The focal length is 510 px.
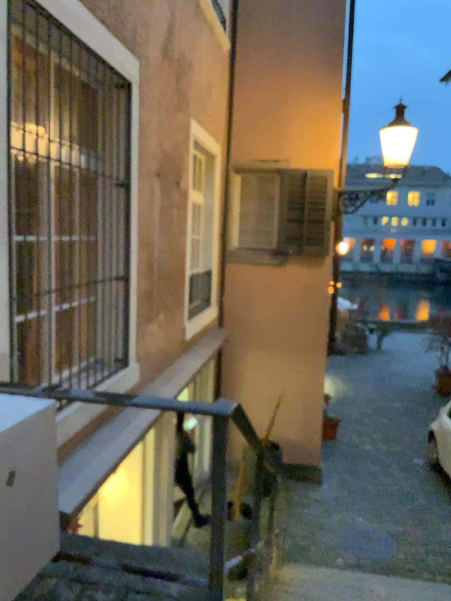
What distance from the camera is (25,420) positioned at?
1.13 m

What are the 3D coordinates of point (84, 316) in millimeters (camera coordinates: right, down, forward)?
(-888, 146, 3221)

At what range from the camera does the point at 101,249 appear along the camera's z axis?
341 centimetres

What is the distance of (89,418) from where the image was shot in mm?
3363

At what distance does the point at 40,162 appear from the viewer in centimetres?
254

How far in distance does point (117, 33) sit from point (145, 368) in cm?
263

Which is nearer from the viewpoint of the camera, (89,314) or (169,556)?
(169,556)

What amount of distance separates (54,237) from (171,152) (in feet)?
7.40

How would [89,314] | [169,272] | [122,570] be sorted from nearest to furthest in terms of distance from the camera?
[122,570] → [89,314] → [169,272]

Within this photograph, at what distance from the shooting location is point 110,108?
3.45 m

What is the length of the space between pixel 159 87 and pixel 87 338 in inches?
92.6

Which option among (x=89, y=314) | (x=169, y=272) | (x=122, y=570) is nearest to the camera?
(x=122, y=570)

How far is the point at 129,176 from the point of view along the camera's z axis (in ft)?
12.5

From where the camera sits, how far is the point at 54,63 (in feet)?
8.68

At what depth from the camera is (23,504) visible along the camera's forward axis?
1.12 meters

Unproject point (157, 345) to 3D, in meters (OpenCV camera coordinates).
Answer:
(-0.63, 0.48, 4.73)

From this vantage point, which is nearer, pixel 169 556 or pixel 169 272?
pixel 169 556

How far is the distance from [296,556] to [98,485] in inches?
87.6

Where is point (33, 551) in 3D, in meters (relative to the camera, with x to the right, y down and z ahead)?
(-0.45, 0.60, 1.18)

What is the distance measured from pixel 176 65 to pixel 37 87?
250 cm

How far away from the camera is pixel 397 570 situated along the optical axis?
4.02 m

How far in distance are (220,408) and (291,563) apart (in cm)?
359
